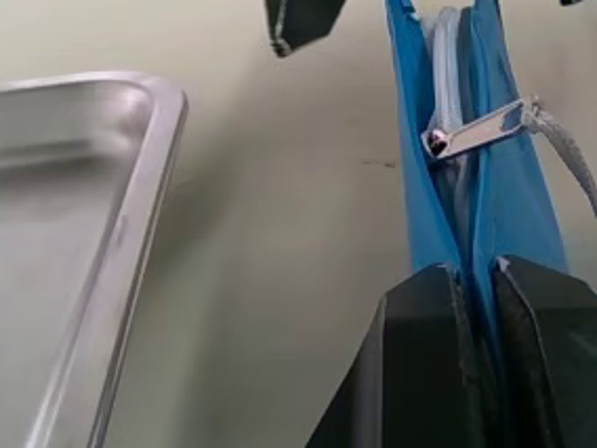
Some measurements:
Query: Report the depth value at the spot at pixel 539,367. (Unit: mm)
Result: It's 69 mm away.
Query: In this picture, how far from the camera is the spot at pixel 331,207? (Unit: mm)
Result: 266 mm or so.
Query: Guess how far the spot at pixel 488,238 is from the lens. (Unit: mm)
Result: I'd estimate 101 mm.
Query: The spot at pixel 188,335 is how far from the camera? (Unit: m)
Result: Roughly 0.229 m from the viewpoint.
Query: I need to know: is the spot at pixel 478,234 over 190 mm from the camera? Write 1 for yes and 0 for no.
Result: 0
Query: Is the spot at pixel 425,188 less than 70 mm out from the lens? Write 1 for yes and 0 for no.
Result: 0
